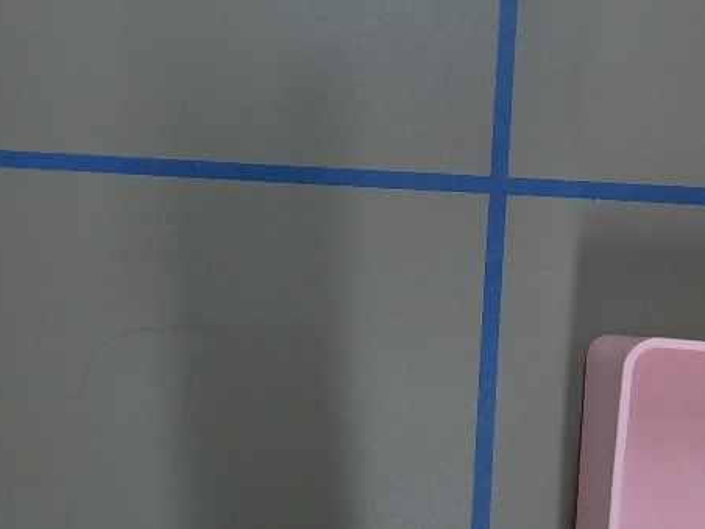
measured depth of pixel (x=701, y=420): 39.6 centimeters.
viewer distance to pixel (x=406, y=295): 41.2 centimeters.
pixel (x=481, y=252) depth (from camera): 40.8 centimeters.
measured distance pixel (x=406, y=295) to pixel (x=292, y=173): 9.6 centimeters.
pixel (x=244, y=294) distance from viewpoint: 42.0 centimeters.
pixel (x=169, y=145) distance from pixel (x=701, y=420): 33.9 centimeters.
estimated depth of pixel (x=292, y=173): 41.6 centimeters.
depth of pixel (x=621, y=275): 40.1 centimeters.
